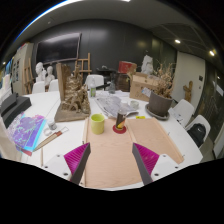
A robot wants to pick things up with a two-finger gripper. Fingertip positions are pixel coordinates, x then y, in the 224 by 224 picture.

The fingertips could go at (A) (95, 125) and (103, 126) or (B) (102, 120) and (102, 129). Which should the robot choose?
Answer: B

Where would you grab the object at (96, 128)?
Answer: [[89, 124], [105, 124]]

